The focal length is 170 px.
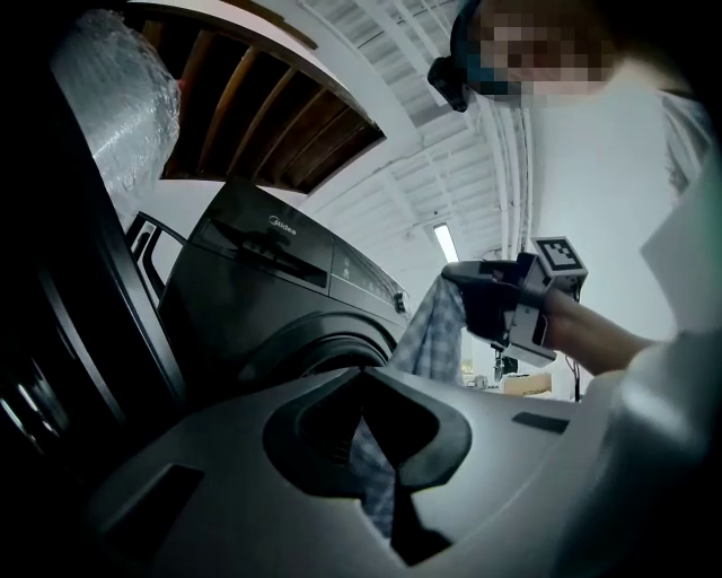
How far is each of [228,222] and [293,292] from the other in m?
0.126

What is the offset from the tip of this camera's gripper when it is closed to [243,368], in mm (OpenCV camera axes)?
(-135, 38, 45)

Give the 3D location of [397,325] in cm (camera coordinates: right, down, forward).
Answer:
(10.3, 10.5, 43.7)

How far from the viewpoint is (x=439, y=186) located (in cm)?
186.4

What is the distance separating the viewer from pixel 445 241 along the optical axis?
2.243m

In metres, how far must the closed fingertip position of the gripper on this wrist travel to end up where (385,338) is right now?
0.293

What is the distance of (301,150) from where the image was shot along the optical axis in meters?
1.285

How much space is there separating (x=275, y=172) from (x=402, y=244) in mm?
2318

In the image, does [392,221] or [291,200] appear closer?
[291,200]

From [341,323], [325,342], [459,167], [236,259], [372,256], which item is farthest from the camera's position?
[372,256]

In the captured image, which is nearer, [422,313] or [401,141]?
[422,313]

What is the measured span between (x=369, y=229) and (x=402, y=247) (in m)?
0.771

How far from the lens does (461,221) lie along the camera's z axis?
232.3 cm

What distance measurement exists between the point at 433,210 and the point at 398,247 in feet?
3.397

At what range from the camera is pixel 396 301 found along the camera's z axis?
0.471 m

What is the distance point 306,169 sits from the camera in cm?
161.1

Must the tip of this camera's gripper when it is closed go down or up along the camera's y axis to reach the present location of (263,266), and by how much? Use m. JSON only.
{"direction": "up", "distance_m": 0.078}

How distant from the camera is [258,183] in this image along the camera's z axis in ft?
4.916

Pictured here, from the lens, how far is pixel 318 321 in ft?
0.823

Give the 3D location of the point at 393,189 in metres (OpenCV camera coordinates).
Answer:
(0.399, -1.122, 1.793)

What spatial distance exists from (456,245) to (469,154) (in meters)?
1.729

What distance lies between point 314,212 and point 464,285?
236.6cm

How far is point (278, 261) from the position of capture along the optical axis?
0.736 ft

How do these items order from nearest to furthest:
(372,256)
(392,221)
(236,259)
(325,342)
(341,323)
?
(236,259)
(325,342)
(341,323)
(392,221)
(372,256)

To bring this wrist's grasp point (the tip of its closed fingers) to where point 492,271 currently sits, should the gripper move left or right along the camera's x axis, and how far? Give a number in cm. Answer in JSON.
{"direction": "right", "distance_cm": 16.4}

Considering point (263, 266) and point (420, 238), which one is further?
point (420, 238)

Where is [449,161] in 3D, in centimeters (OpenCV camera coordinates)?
(102.2, -139.6, 153.0)
